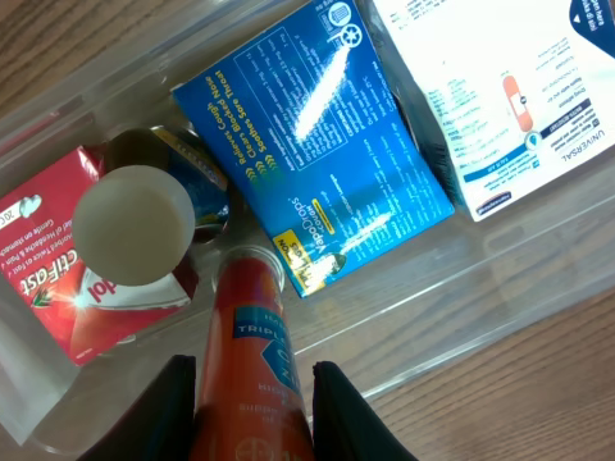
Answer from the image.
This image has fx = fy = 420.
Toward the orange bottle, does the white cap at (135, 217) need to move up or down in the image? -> down
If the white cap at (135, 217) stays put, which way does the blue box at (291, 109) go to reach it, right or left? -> left
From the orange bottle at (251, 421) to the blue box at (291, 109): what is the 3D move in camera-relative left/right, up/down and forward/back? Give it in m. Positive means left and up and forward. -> [-0.016, 0.085, 0.088]
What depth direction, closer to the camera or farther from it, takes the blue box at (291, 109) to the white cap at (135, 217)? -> closer
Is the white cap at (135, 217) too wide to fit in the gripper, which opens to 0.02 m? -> yes
